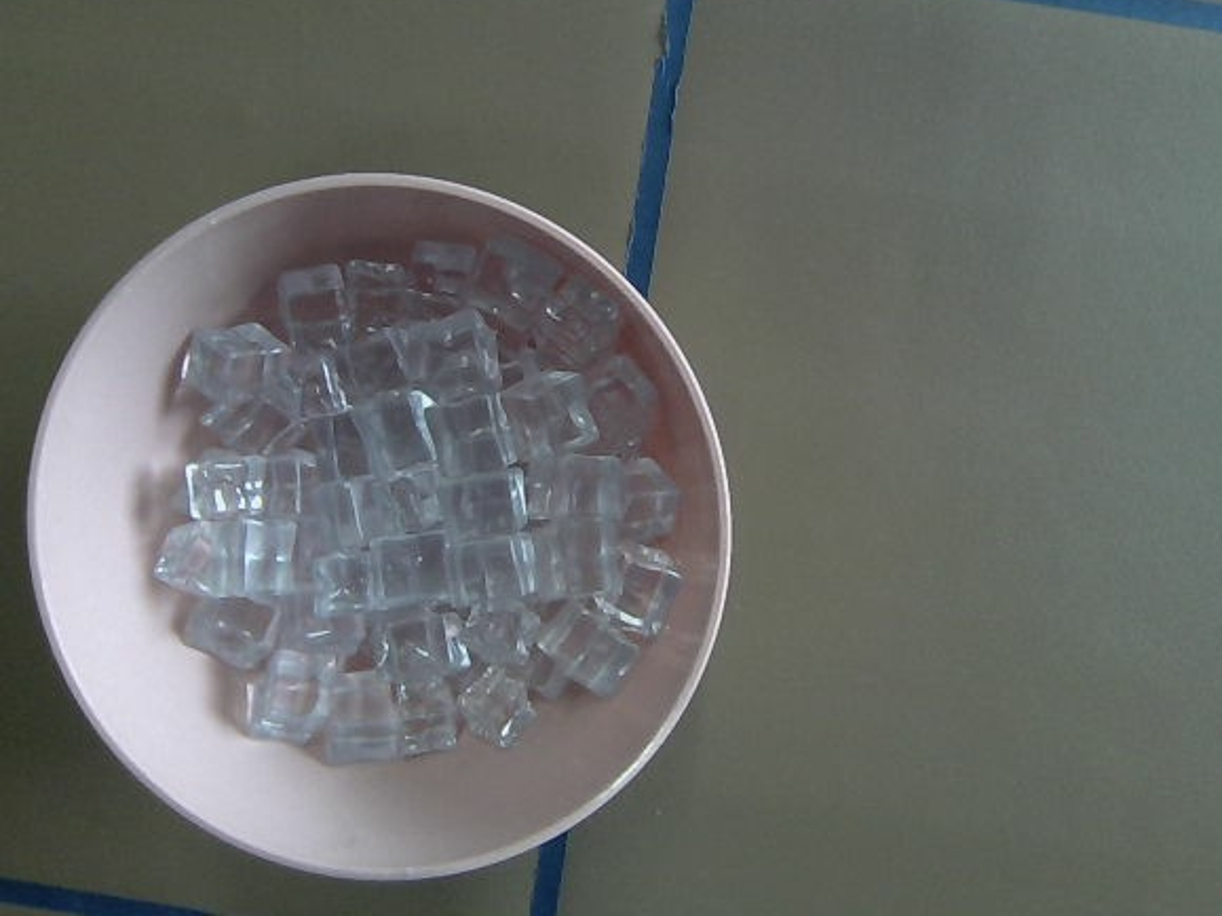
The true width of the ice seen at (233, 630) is 0.03 m.
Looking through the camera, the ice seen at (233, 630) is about 0.32 m away.
